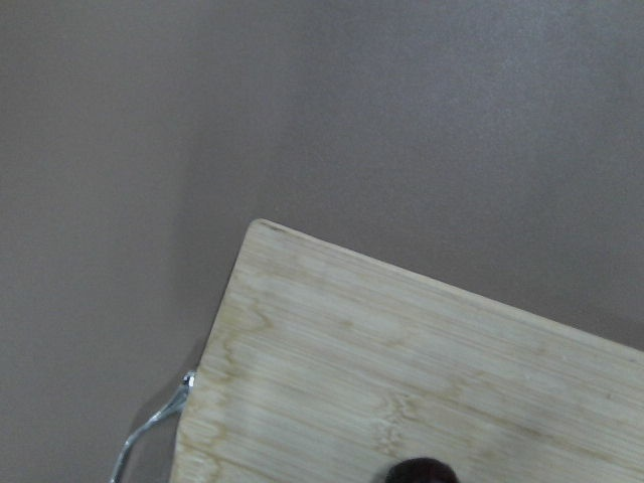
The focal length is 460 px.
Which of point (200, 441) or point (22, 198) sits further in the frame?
point (22, 198)

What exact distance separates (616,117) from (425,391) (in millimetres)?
135

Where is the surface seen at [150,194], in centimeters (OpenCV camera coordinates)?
(-7.3, -1.9, 19.8)

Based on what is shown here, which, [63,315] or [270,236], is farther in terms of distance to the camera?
[63,315]

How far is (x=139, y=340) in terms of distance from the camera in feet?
0.646

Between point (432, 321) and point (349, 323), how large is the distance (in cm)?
3.0

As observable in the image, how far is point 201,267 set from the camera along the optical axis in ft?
0.642

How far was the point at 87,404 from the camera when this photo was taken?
7.77 inches

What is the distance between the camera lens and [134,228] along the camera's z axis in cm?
19.8

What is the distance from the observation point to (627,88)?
0.619 ft

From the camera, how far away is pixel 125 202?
0.199m

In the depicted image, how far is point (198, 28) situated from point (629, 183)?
19.0cm

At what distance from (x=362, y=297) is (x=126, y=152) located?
0.118 metres

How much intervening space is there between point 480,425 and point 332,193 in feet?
0.340

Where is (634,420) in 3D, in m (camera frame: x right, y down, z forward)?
(0.110, 0.063, 0.162)

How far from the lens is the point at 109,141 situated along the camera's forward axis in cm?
19.9

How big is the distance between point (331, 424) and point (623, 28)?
0.196 meters

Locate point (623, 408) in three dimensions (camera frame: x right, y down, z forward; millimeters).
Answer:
(106, 59, 162)

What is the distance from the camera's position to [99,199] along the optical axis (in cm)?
19.9

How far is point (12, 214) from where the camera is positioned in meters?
0.202
